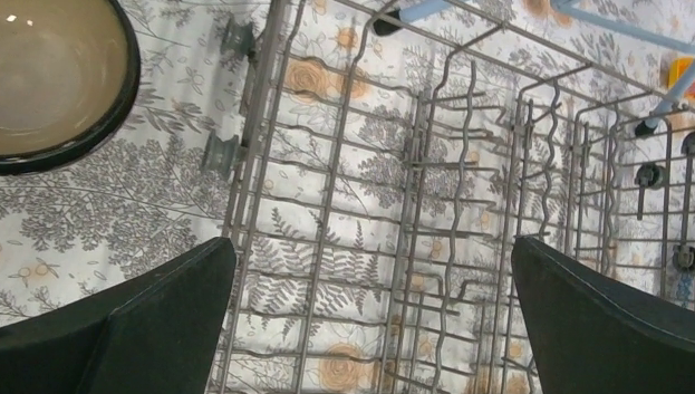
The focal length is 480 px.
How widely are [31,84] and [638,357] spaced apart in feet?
1.023

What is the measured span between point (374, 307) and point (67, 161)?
251mm

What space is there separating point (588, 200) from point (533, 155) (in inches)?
3.53

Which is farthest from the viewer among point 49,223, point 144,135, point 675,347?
point 144,135

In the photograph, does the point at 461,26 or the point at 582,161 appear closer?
the point at 461,26

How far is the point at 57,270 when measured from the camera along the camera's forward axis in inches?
12.84

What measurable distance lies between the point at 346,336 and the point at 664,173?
391mm

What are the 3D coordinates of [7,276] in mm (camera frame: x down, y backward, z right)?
(49, -316, -212)

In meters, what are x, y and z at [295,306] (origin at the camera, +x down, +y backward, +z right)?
(0.086, -0.384, -0.040)

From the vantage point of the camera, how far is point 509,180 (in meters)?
0.462

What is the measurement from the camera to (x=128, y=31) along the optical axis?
0.911 ft

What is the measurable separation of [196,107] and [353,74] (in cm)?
13.0

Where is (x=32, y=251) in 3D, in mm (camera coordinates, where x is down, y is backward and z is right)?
(35, -322, -201)

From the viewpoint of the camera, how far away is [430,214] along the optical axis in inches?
17.17

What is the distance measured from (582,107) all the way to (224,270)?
1.644ft

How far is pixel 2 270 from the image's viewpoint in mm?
315

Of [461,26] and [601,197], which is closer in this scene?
[461,26]

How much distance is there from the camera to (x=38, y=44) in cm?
27.8

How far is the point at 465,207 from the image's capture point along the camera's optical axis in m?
0.452

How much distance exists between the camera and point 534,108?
1.619ft

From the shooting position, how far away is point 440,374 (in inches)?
16.62

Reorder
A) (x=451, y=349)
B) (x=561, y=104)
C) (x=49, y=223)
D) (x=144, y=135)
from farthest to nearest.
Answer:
(x=561, y=104)
(x=451, y=349)
(x=144, y=135)
(x=49, y=223)

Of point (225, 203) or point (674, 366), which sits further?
point (225, 203)
